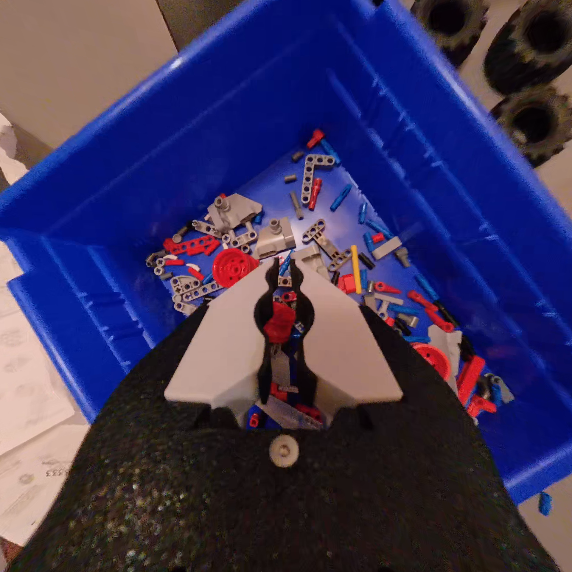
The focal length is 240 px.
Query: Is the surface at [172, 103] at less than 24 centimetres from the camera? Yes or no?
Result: yes
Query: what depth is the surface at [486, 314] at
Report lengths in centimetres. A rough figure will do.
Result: 16 centimetres
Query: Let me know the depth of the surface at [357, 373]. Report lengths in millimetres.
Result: 71 millimetres
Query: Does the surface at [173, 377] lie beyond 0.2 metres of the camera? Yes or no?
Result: no
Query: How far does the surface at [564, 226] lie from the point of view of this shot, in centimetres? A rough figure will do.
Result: 9 centimetres
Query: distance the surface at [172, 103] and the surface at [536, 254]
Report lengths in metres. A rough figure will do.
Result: 0.19 metres
